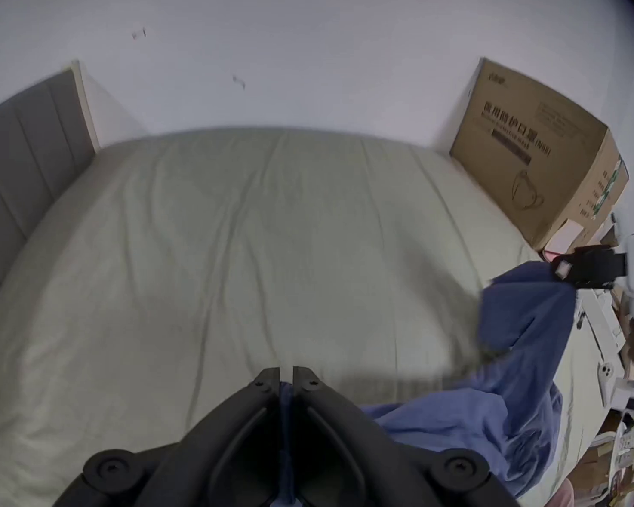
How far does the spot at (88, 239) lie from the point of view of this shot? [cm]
Approx. 34.3 cm
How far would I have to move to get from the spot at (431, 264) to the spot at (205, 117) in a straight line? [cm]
Approx. 82.9 cm
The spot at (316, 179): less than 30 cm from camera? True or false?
False
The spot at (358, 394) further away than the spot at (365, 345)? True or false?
False
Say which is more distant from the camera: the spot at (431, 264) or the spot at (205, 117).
The spot at (205, 117)
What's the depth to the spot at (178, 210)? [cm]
Approx. 43.0 cm
